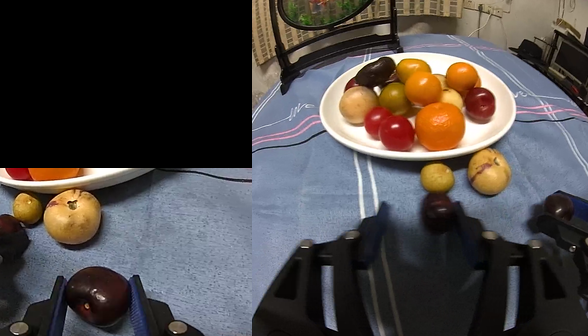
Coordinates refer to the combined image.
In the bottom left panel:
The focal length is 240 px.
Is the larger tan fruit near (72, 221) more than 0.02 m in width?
Yes
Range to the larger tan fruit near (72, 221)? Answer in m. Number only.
0.156
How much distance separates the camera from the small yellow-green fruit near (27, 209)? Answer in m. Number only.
0.183
